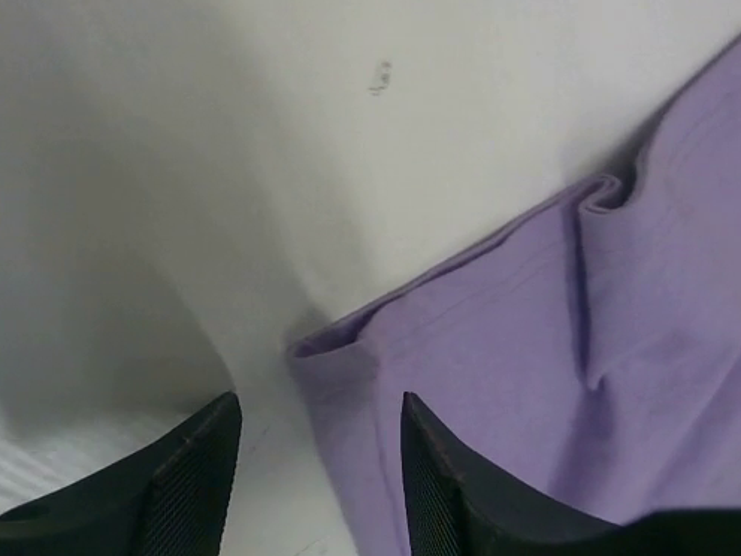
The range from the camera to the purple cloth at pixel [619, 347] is twenty-two centimetres.
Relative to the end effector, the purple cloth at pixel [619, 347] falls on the right.
